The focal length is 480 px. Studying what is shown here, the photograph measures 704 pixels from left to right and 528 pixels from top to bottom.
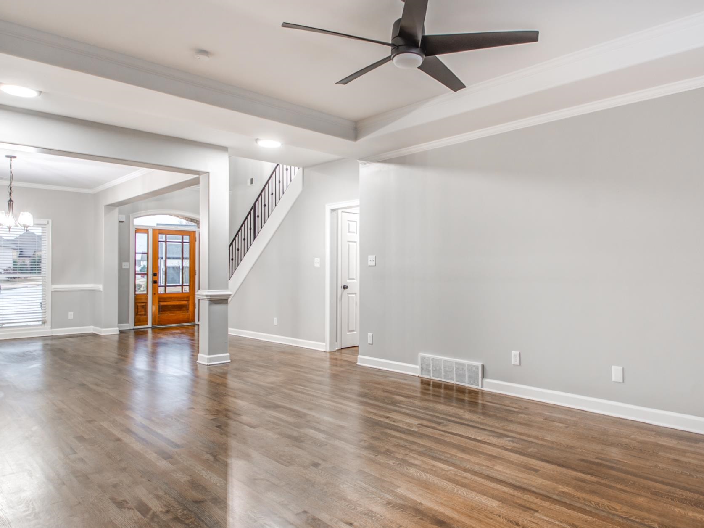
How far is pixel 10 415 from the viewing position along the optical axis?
4.13 metres

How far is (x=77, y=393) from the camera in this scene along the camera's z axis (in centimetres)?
483

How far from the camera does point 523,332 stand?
14.5ft

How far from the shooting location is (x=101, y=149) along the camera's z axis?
5.43 meters

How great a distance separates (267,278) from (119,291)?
382cm

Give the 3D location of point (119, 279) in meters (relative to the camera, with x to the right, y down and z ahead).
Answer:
(-4.60, 0.34, 10.06)

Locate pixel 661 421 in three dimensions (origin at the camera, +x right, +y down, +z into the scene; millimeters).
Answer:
(2394, 1215, 3454)

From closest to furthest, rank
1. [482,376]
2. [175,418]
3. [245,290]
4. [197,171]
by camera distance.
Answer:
[175,418] → [482,376] → [197,171] → [245,290]

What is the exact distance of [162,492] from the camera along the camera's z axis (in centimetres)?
261

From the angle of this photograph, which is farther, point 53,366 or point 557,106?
point 53,366

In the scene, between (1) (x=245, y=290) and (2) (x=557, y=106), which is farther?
(1) (x=245, y=290)

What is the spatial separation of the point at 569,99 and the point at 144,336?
26.4 ft

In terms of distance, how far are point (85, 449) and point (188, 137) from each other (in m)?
3.77

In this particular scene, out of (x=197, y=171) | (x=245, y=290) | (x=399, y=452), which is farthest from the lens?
(x=245, y=290)

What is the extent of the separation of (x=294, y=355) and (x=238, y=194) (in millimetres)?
5099

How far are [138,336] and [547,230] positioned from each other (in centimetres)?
766

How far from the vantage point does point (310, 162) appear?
23.3ft

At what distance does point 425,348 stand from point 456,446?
2.18 meters

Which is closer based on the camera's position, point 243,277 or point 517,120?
point 517,120

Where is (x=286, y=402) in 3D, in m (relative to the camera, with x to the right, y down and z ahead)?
(-0.58, 1.26, 4.37)

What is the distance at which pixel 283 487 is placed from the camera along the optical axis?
2.63 metres

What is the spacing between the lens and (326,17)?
3187 millimetres

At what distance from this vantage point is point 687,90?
11.2 ft
